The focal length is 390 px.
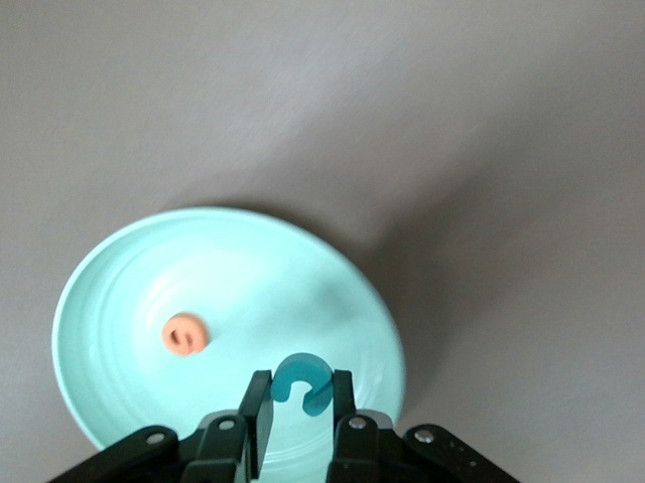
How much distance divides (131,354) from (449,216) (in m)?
0.21

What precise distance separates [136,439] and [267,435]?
57 mm

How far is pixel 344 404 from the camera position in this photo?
0.434 feet

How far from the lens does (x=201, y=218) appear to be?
192mm

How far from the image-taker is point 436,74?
0.19 m

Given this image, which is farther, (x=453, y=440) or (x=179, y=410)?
(x=179, y=410)

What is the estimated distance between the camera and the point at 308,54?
0.629 feet

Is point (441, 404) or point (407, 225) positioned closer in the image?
point (407, 225)

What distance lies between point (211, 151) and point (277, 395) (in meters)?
0.13

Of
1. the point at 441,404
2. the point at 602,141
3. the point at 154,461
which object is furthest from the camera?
the point at 441,404

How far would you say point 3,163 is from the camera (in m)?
0.21

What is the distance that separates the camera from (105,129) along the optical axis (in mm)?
207

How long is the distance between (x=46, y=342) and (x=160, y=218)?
0.14m

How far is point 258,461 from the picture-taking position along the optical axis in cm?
12.9

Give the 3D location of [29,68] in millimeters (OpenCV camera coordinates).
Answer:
(-153, -92, 200)

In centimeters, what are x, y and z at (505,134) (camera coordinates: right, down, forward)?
(9.1, -5.7, 19.8)

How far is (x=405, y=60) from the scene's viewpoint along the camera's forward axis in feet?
0.62
